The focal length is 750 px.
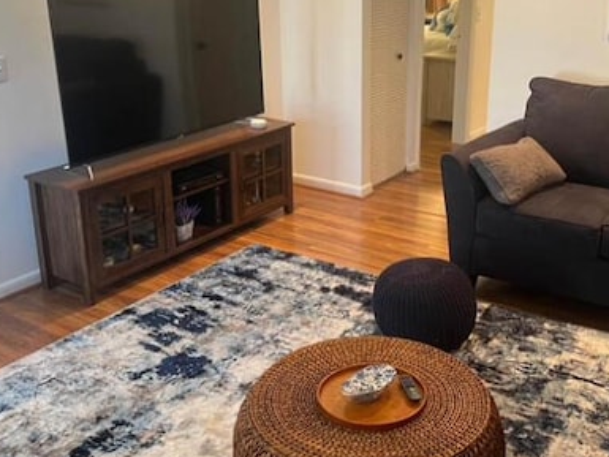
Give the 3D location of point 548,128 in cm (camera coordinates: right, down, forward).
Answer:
(126, -51, 376)

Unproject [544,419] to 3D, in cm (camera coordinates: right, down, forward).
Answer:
(86, 68, 265)

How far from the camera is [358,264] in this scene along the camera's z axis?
4072 millimetres

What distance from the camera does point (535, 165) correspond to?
11.5 feet

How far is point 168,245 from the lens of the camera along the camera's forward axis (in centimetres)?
403

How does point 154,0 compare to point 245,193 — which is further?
point 245,193

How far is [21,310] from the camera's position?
3.68 m

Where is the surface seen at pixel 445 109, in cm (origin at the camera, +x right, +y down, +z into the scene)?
(133, -112, 696)

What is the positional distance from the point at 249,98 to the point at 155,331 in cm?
174

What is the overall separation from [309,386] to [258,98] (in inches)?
107

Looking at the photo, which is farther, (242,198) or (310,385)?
(242,198)

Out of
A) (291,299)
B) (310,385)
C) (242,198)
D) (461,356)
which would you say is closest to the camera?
(310,385)

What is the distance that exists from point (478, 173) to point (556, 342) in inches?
33.3

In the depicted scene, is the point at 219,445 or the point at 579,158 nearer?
the point at 219,445

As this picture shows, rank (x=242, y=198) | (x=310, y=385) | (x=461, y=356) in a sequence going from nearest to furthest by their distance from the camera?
(x=310, y=385)
(x=461, y=356)
(x=242, y=198)

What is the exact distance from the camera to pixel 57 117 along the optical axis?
152 inches

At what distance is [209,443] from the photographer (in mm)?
2617

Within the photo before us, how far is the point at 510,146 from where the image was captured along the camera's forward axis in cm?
358

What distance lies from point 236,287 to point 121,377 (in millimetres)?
898

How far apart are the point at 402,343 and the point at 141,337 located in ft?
4.44

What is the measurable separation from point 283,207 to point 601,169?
6.73ft

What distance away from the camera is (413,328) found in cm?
293

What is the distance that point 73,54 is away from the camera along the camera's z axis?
3.45 metres
